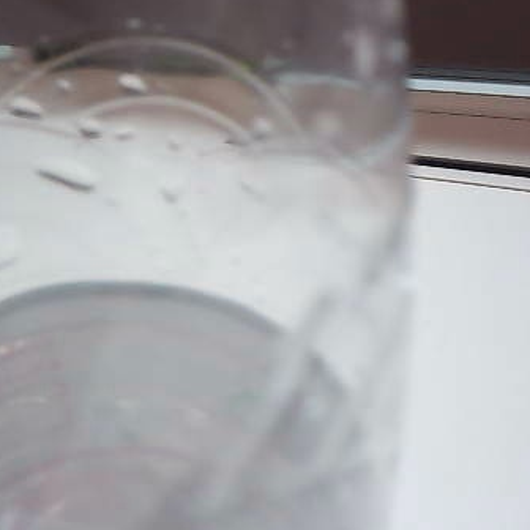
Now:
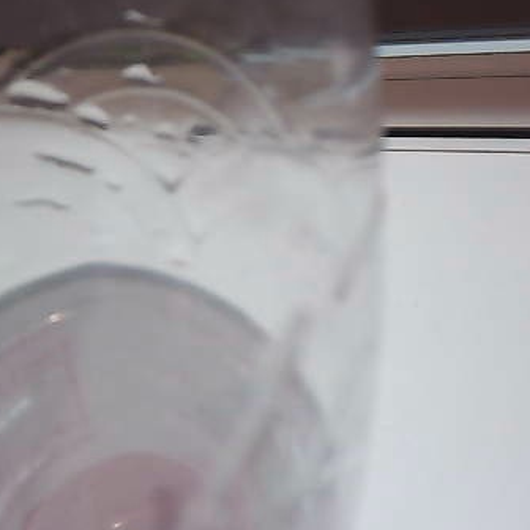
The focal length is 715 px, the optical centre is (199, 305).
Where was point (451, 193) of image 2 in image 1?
[477, 226]
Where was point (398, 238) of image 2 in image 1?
[420, 262]
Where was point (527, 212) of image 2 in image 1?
out of view
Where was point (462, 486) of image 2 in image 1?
[451, 495]
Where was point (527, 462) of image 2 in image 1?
[516, 481]
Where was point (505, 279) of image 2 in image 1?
[518, 312]
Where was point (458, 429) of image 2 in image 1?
[453, 443]
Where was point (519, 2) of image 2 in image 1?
out of view
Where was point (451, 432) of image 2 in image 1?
[447, 445]
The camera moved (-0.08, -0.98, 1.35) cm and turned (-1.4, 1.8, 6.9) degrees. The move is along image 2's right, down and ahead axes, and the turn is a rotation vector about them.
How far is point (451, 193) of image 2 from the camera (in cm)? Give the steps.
Same point in image 1: (477, 226)
Lens distortion: small
Without the rotation = (477, 226) rotated by (1.4, -1.8, -6.9) degrees = (440, 178)
Shift in y = 178 - 193 = -15 px
Pixels from centre = 178 - 305 = -127 px
Depth = (focal length * move down - pixels from centre * move ahead) / shift = (715 * (-0.98) - (-127) * 1.35) / (-15) = (-700.7 - (-171.45)) / (-15) = -529.25 / (-15) = 35.3 cm
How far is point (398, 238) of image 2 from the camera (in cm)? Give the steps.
Same point in image 1: (420, 262)
Lens distortion: small
Without the rotation = (420, 262) rotated by (1.4, -1.8, -6.9) degrees = (388, 220)
Shift in y = 220 - 238 = -18 px
Pixels from centre = 220 - 305 = -85 px
Depth = (focal length * move down - pixels from centre * move ahead) / shift = (715 * (-0.98) - (-85) * 1.35) / (-18) = (-700.7 - (-114.75)) / (-18) = -585.95 / (-18) = 32.6 cm
